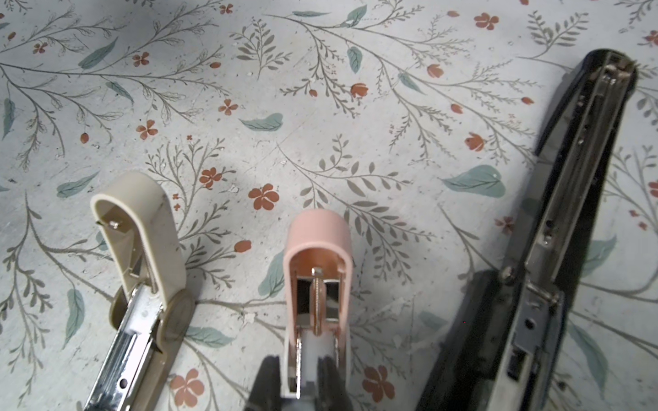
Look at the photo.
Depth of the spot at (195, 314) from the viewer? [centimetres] Maybe 15.2 cm.
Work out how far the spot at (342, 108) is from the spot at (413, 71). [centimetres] Estimated: 5.7 cm.
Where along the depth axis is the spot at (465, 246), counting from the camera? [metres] Somewhere near 0.170 m.
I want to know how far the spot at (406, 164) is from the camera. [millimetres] Depth: 188 mm.
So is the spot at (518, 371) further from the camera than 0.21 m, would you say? nope
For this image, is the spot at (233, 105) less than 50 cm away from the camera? yep
